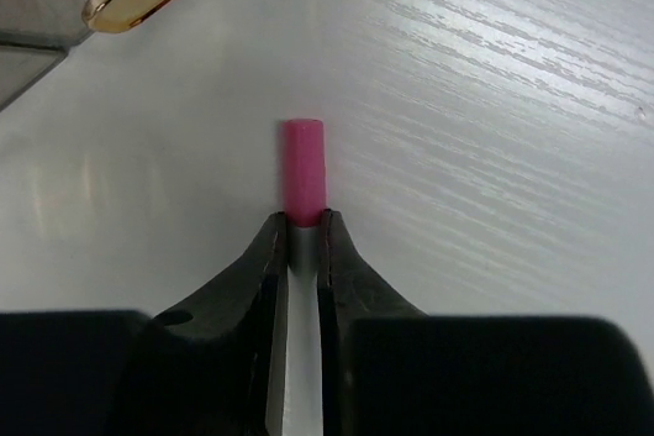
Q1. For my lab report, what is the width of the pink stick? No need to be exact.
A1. I'd estimate 13 millimetres.

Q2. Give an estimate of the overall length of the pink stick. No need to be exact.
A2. Estimated 31 millimetres.

